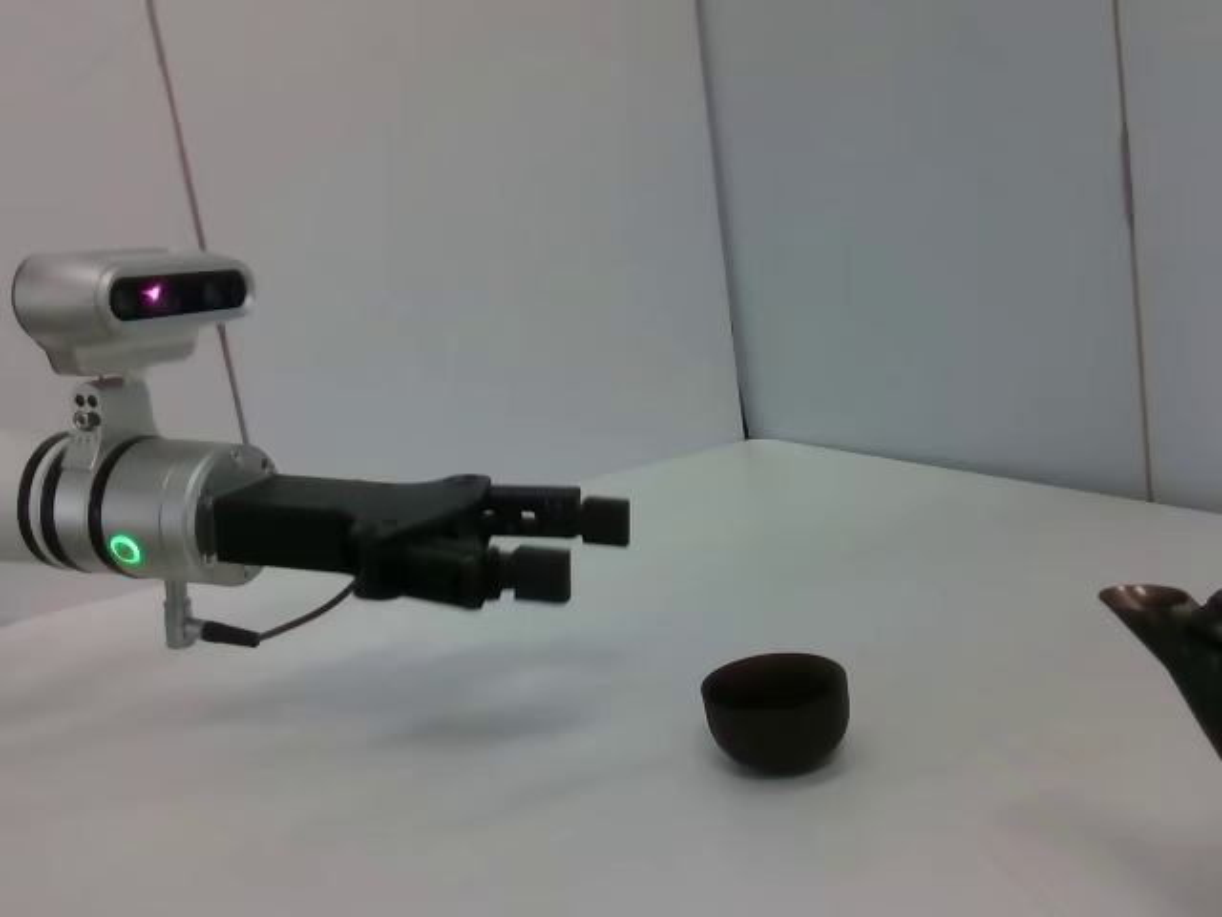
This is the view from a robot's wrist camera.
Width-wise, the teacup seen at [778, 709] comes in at 4.8 centimetres.
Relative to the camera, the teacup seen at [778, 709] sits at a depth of 38.2 centimetres.
